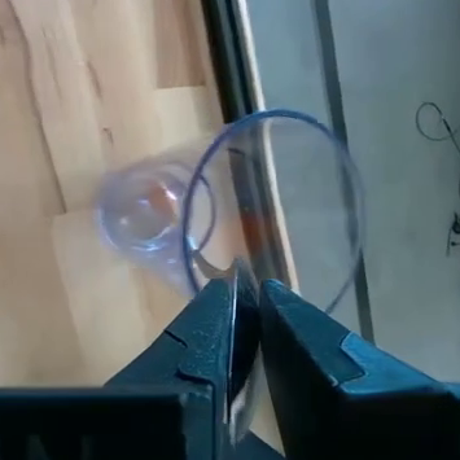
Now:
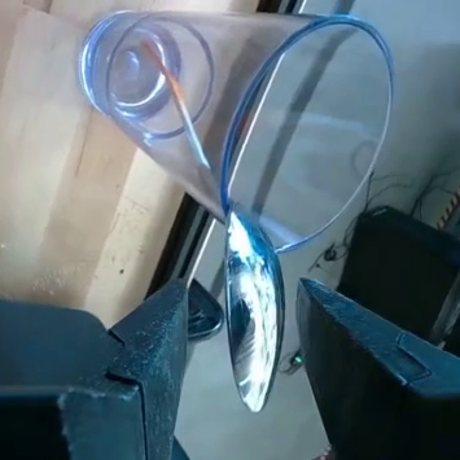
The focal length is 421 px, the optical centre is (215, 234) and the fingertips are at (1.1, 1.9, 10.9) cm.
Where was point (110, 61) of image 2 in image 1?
[120, 215]
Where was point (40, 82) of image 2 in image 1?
[88, 258]
